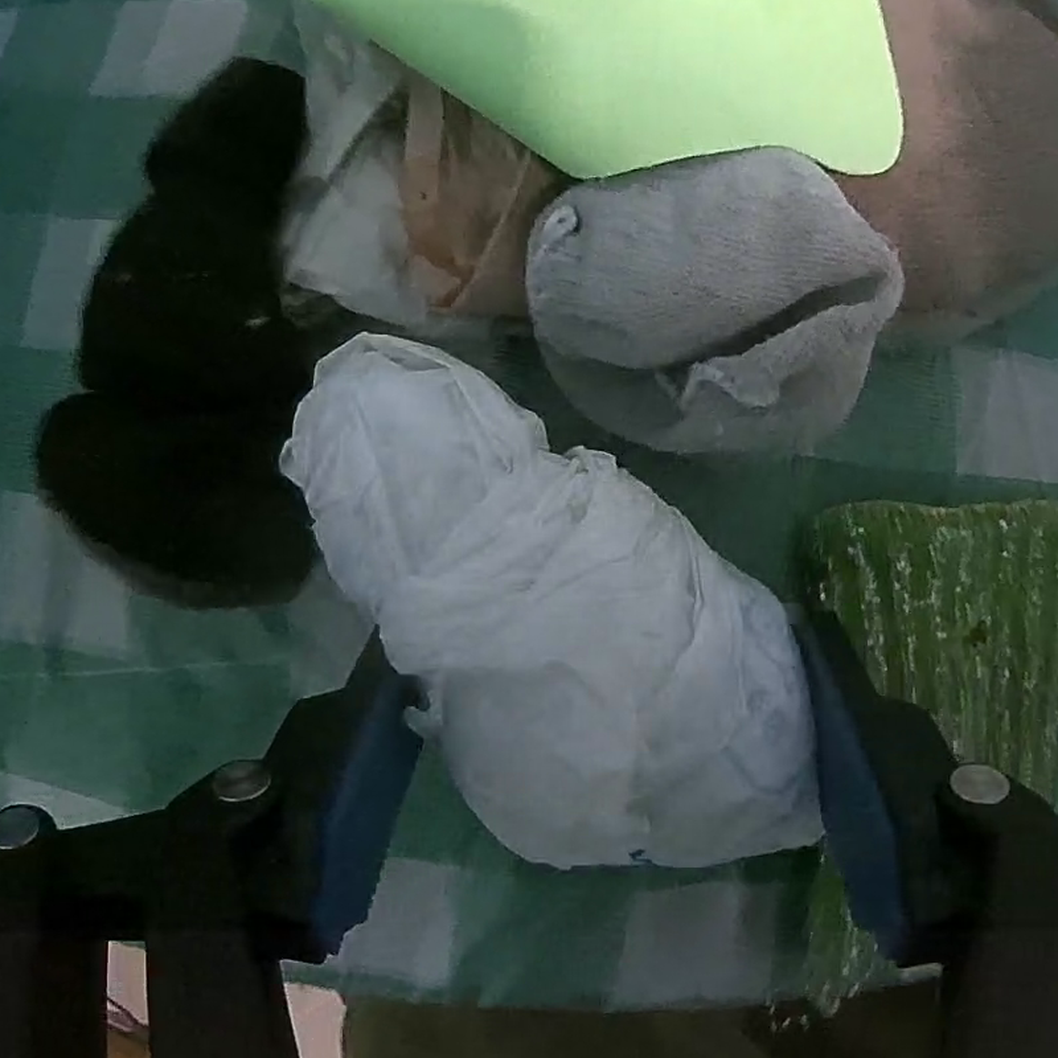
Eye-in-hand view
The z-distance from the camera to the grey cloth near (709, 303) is 11.1 cm.
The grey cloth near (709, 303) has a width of 5.5 cm.
